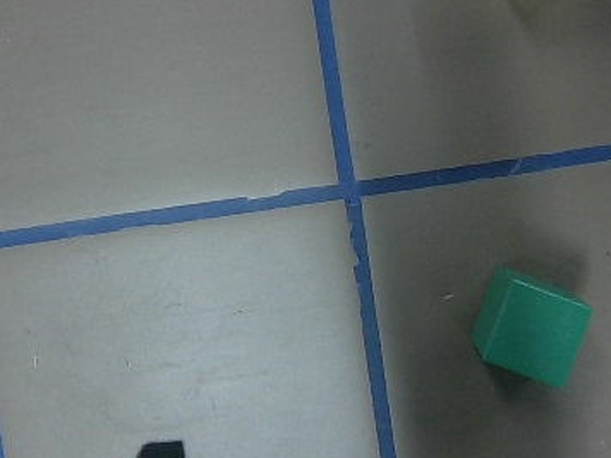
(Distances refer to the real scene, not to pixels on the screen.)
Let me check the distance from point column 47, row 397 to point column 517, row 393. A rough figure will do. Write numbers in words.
Eleven inches.
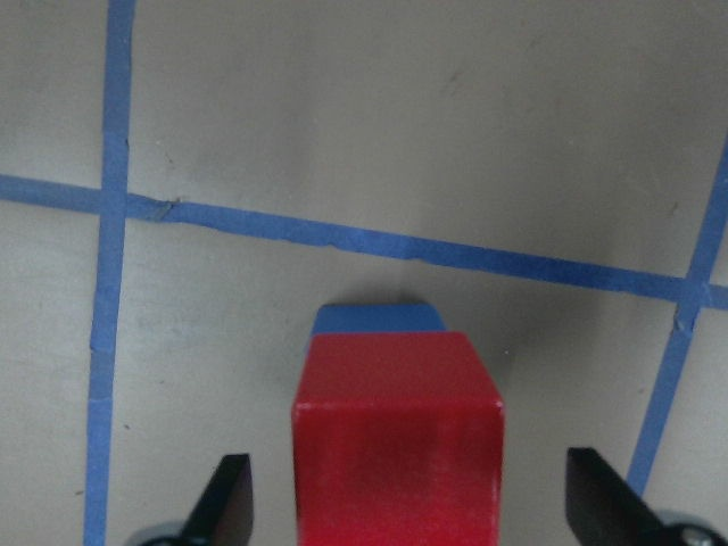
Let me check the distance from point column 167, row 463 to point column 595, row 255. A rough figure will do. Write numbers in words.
Eight inches.
